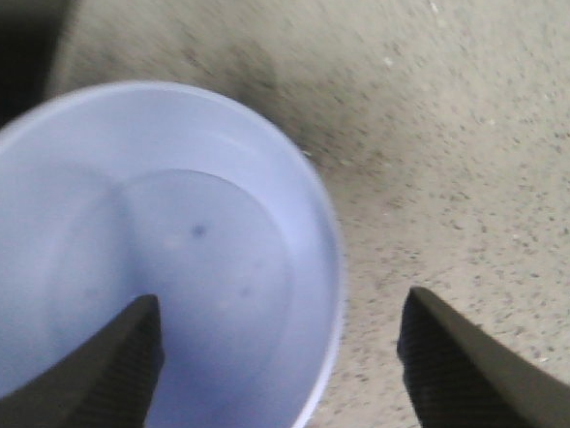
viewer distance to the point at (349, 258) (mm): 232
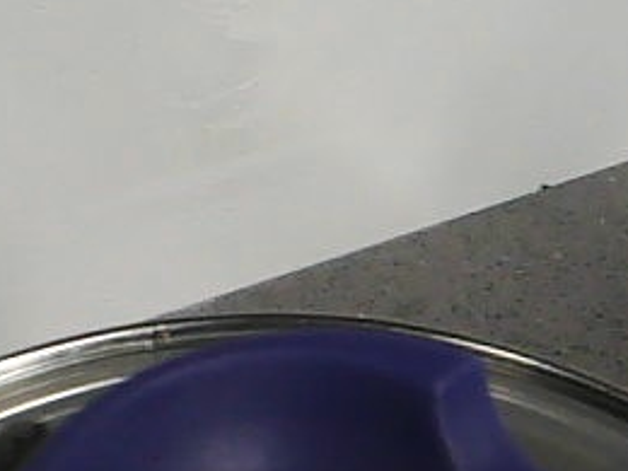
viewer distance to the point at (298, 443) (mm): 112
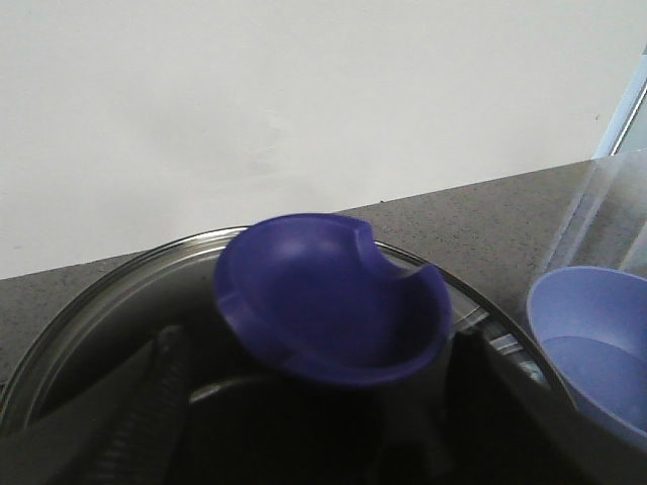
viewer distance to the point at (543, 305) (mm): 361
